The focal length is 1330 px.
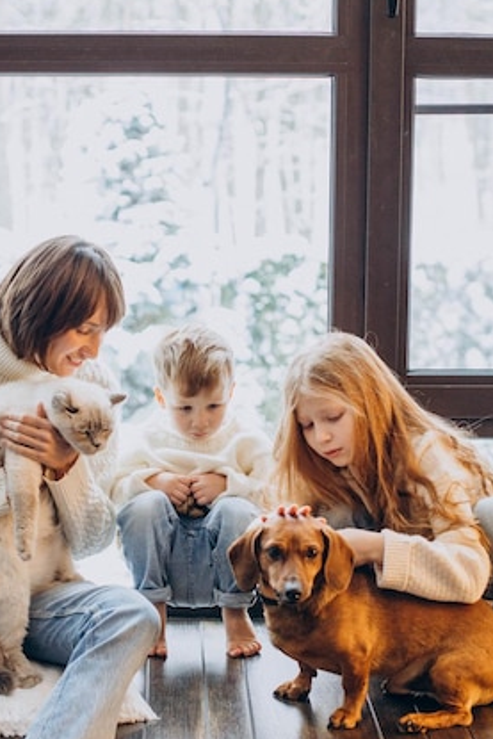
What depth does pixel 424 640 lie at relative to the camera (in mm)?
2214

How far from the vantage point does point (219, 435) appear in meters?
2.55

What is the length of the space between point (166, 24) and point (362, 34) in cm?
39

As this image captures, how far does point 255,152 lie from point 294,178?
3.8 inches

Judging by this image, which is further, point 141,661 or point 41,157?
point 41,157

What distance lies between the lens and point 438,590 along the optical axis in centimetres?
220

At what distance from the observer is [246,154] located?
2.74 m

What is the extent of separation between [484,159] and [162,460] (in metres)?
0.91

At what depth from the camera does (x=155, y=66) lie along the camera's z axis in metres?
2.67

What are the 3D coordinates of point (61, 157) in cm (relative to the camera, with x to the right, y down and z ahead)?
(-38, -43, 270)

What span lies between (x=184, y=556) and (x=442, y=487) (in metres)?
0.51

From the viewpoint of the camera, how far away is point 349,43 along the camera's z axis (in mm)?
2684

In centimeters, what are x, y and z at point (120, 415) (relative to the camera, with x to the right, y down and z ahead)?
(-26, 9, 271)

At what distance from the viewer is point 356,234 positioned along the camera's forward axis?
2.73 m

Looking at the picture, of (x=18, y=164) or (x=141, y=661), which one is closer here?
(x=141, y=661)

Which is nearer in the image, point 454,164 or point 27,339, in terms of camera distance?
point 27,339

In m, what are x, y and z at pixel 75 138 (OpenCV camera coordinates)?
(-0.35, -0.47, 2.70)

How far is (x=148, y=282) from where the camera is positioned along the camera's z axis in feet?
9.03

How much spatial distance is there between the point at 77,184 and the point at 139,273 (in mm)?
221

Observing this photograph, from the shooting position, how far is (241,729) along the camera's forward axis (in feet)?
7.14

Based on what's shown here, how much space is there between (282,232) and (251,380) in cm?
31
